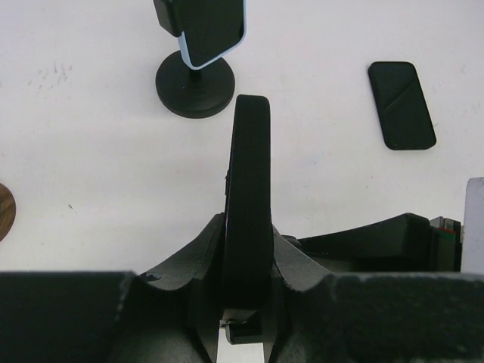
1. Moving the flat phone at <401, 104> horizontally to reach the blue phone at <208, 31>: right or left?
left
2. As seen in the frame, should the blue phone at <208, 31> be carried up or down to reach the flat phone at <401, 104>?
down
3. Toward the blue phone at <208, 31>: does the flat phone at <401, 104> go closer to the camera or farther from the camera?
closer
